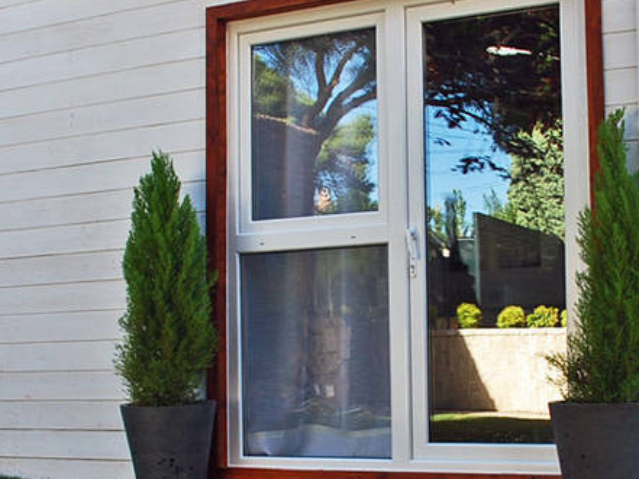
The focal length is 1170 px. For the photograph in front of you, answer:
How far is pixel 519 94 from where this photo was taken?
4846 millimetres

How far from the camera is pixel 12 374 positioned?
240 inches

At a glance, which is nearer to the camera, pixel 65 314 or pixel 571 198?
pixel 571 198

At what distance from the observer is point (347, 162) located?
518 cm

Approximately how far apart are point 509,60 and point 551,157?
1.47ft

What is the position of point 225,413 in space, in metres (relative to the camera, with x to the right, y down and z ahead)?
(-0.43, 0.79, 5.31)

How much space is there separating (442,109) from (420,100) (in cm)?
10

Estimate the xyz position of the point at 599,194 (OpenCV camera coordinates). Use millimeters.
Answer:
(1025, -165, 4253)

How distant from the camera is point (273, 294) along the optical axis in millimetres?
5296

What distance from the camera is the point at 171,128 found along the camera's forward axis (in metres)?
5.71

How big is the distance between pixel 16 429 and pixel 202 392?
126 cm

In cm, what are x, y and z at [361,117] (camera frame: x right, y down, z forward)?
(19, -53, 516)

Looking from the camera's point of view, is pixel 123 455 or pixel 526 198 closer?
pixel 526 198

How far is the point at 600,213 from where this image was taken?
13.9 feet

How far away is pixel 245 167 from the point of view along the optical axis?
17.9 feet

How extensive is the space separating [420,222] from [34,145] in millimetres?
2294

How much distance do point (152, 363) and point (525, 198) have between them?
1.73 m

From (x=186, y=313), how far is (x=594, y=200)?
5.96 feet

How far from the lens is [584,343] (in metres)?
4.25

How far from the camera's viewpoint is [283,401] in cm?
522
